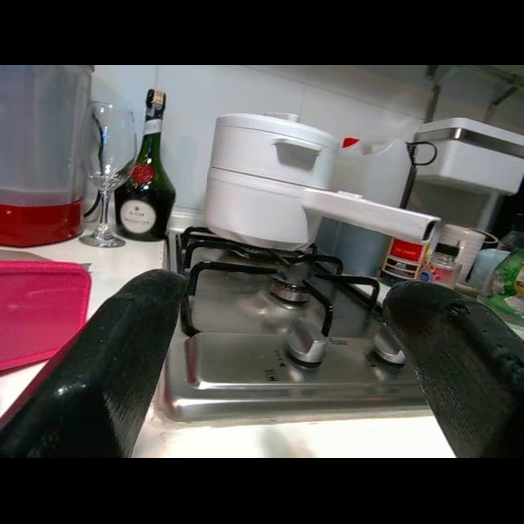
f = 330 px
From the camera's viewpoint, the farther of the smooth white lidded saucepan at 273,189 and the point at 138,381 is the smooth white lidded saucepan at 273,189.
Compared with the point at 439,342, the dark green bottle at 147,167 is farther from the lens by 46cm.
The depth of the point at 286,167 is 44cm.
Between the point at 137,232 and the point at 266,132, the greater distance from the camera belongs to the point at 137,232.
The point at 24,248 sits 43cm from the camera.
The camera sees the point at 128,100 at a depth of 60cm.
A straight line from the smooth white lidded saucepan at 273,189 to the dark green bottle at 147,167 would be 23cm long.
